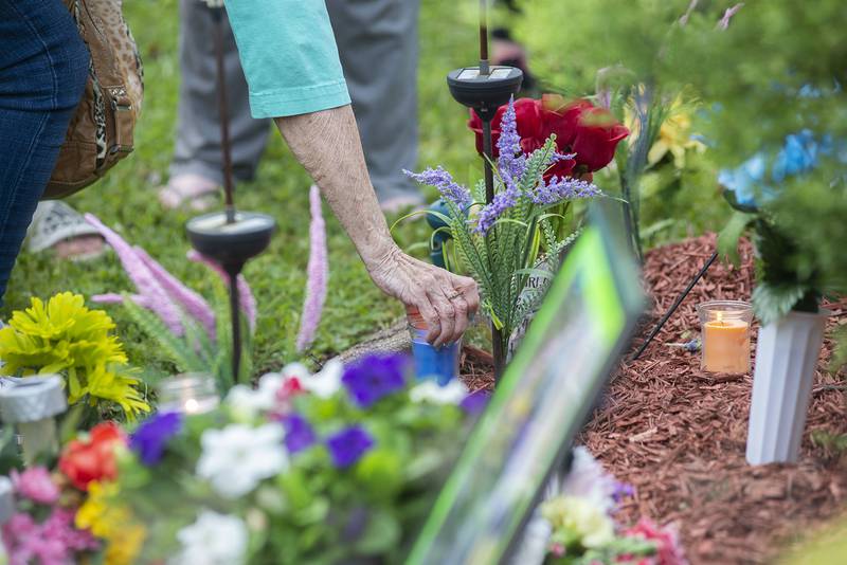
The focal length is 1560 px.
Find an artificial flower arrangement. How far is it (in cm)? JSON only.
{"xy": [524, 200], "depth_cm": 206.5}
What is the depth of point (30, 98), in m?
2.214
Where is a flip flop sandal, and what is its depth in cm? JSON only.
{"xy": [60, 230], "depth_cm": 298.5}
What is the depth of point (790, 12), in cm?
161.9
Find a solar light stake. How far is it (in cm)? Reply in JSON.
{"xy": [230, 224], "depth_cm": 170.9}
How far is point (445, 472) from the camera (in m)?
1.552
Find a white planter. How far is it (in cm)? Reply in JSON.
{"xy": [784, 386], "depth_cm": 178.9}
